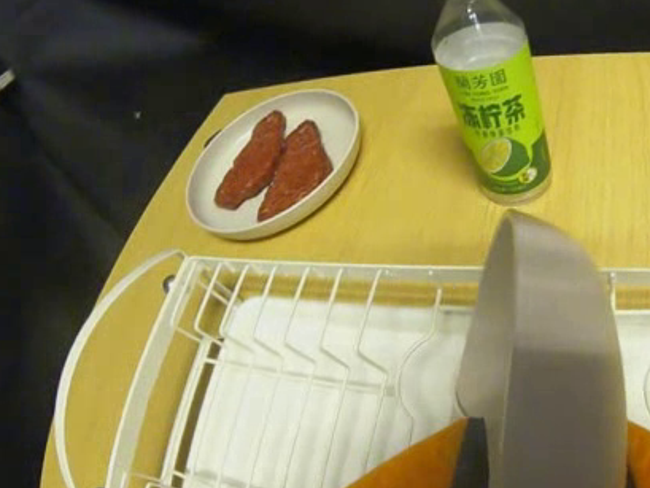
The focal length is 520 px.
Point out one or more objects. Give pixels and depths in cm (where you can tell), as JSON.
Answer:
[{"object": "grey plate", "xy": [541, 374]}, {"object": "white wire dish rack", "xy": [277, 374]}, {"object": "green-labelled bottle", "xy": [490, 89], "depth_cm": 29.5}]

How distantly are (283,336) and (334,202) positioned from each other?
15.3cm

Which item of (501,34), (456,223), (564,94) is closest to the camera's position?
(501,34)

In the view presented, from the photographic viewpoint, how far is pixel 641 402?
24.4 cm

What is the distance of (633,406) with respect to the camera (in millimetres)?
246

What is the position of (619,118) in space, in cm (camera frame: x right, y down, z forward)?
(25.2, -13.0, 39.2)

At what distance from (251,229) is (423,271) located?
0.720 feet

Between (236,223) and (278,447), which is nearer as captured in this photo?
(278,447)

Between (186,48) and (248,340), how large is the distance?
20.45 inches

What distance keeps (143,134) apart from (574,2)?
74.3cm

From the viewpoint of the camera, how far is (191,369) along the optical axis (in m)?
0.416

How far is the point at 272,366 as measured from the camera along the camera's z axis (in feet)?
1.267

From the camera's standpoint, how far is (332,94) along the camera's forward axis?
1.750 ft

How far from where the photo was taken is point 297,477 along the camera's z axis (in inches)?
12.85

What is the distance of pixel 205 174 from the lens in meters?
0.570

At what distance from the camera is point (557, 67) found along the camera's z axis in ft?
1.545

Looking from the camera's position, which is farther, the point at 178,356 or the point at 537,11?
the point at 537,11

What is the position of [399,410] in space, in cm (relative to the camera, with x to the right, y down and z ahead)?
(4.1, 12.3, 32.0)
